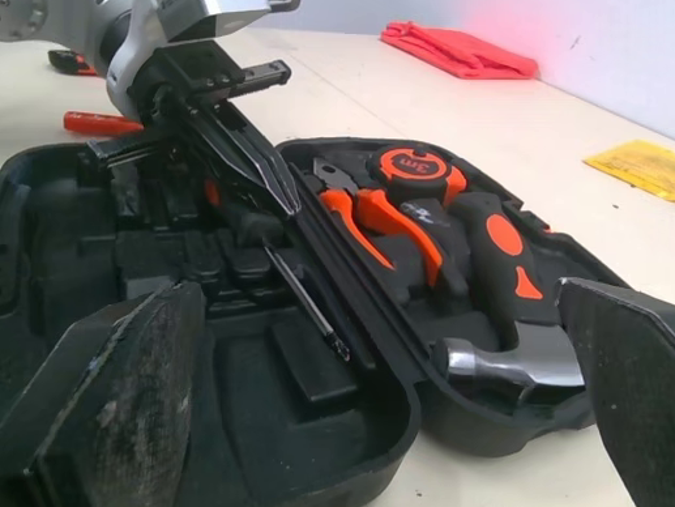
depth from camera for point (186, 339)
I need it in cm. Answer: 9.1 cm
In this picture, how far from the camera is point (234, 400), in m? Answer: 0.205 m
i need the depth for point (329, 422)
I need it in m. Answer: 0.207 m
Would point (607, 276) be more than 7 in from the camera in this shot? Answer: yes
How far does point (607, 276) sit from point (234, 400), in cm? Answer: 21.5 cm
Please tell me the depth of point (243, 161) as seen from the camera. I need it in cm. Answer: 24.4 cm
